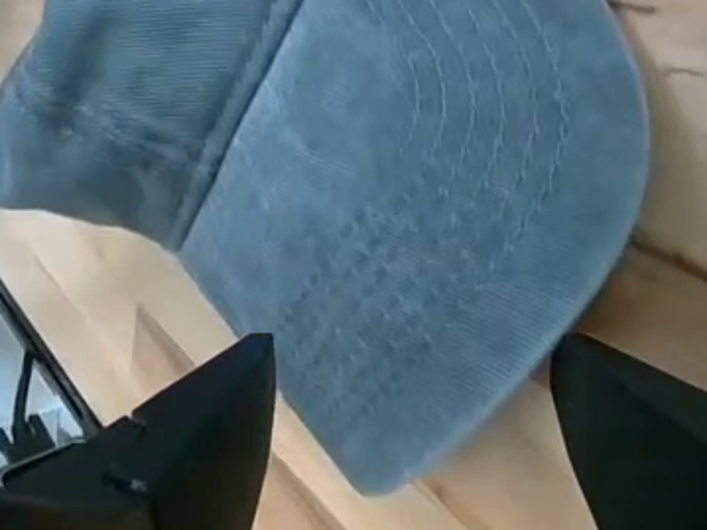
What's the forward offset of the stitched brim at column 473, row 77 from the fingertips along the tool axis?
3.5 centimeters
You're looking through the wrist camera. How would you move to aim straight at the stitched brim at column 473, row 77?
1.1 centimeters right, 4.3 centimeters up
